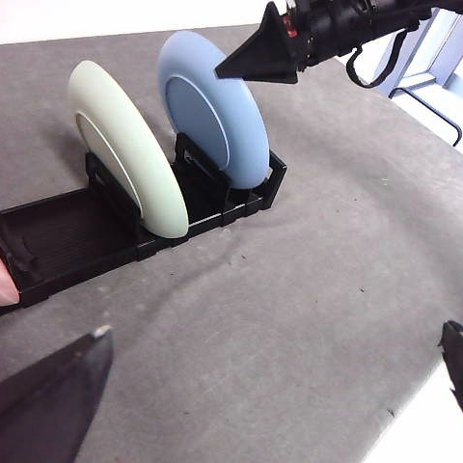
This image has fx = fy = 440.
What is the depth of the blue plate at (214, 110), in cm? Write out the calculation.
Physical size ~ 18.2 cm
Edge pixels: (164, 44), (263, 179)
Size in pixels = sqrt((263 - 164)**2 + (179 - 44)**2) = 167 px
Depth = focal length * physical size / size in pixels = 440 * 18.2 / 167 = 48.0 cm
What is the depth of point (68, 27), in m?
0.757
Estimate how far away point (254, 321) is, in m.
0.495
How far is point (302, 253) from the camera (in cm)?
59.7
